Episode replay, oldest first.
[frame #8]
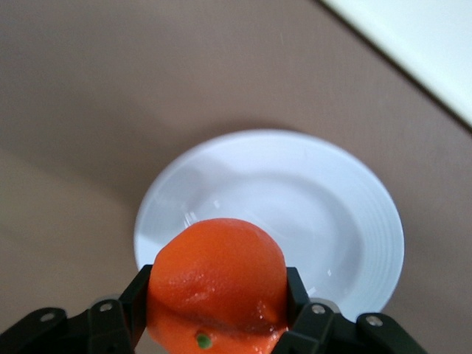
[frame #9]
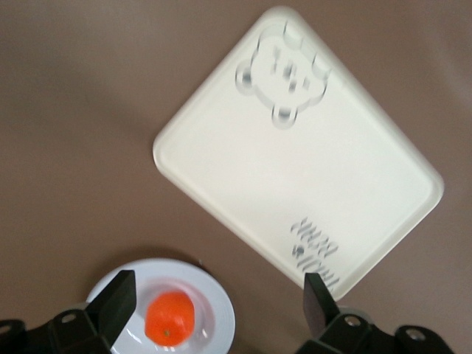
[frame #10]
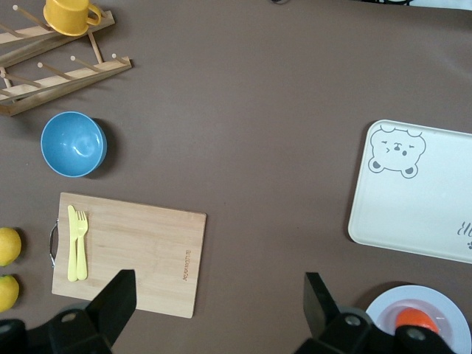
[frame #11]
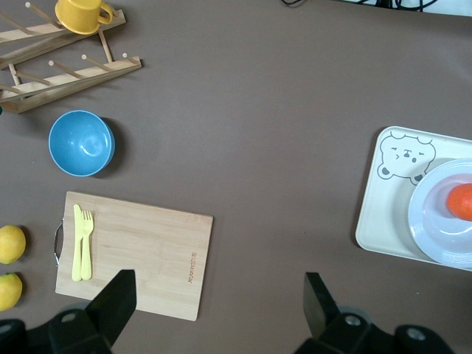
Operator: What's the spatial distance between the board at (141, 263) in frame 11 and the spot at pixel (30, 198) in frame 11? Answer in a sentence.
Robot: A string stretched from the board at (141, 263) in frame 11 to the spot at pixel (30, 198) in frame 11 would measure 29.7 centimeters.
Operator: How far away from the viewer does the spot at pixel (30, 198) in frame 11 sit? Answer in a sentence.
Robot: Judging by eye, the spot at pixel (30, 198) in frame 11 is 64.9 centimeters from the camera.
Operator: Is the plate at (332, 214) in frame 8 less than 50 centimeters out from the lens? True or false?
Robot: true
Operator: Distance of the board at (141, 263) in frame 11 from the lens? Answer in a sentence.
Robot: The board at (141, 263) in frame 11 sits 63.1 centimeters from the camera.
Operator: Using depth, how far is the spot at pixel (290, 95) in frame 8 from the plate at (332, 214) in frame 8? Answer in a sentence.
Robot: Going straight from the spot at pixel (290, 95) in frame 8 to the plate at (332, 214) in frame 8 covers 9.9 centimeters.
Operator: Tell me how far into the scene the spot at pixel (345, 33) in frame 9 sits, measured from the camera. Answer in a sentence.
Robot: The z-distance from the camera to the spot at pixel (345, 33) in frame 9 is 38.1 centimeters.
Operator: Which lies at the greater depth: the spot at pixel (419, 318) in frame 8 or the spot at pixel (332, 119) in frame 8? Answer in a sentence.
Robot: Of the spot at pixel (419, 318) in frame 8 and the spot at pixel (332, 119) in frame 8, the one farther from the camera is the spot at pixel (419, 318) in frame 8.
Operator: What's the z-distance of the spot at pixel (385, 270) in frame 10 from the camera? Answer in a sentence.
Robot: Seen from the camera, the spot at pixel (385, 270) in frame 10 lies at a depth of 61.8 centimeters.
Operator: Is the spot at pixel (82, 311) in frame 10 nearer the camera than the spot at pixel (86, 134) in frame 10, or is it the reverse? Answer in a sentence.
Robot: Of the two, the spot at pixel (82, 311) in frame 10 and the spot at pixel (86, 134) in frame 10, the one nearest the camera is the spot at pixel (82, 311) in frame 10.
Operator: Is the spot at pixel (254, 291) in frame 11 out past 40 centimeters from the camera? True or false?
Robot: true
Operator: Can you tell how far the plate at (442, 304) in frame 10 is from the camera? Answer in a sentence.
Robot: The camera is separated from the plate at (442, 304) in frame 10 by 59.1 centimeters.
